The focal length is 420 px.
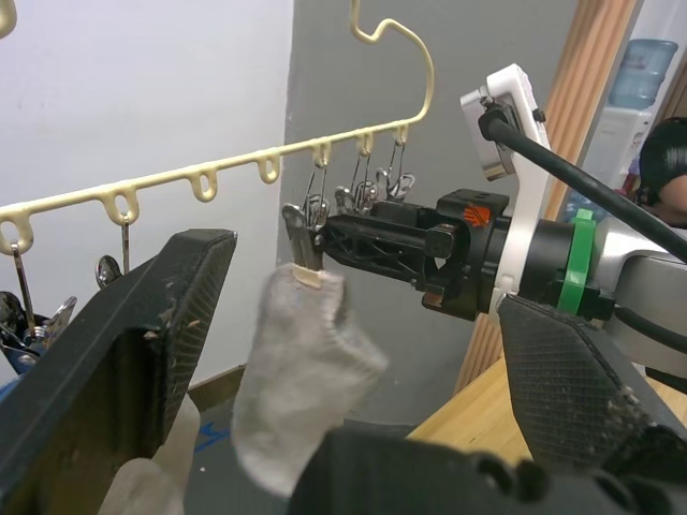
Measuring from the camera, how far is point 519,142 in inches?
5.78

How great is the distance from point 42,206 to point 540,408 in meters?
0.149

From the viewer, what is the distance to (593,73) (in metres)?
0.447

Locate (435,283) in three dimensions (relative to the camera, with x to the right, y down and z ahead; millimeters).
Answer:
(39, 12, 187)

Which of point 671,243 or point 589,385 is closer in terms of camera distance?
point 589,385

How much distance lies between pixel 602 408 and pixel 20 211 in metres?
0.155

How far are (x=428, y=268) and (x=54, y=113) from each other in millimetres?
696

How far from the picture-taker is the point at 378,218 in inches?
7.80

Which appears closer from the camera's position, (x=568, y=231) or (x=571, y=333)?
(x=571, y=333)

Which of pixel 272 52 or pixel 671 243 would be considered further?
pixel 272 52

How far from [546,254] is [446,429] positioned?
0.919 ft

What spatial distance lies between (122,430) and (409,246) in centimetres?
14.1

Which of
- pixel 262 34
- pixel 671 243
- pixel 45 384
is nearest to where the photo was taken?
pixel 45 384

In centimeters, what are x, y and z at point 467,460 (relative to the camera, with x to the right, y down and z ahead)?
(1.2, 2.1, 4.2)

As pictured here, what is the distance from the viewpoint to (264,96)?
2.778 ft

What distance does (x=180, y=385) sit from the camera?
69 mm

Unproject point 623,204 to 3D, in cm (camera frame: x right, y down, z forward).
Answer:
(8.1, -1.5, 12.3)

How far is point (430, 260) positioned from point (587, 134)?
43.3 cm

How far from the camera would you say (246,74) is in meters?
0.815

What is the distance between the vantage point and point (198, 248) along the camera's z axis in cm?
7.8

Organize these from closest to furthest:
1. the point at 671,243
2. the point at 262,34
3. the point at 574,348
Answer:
the point at 574,348, the point at 671,243, the point at 262,34

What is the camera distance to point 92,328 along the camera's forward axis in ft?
0.196

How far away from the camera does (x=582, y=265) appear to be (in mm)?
169
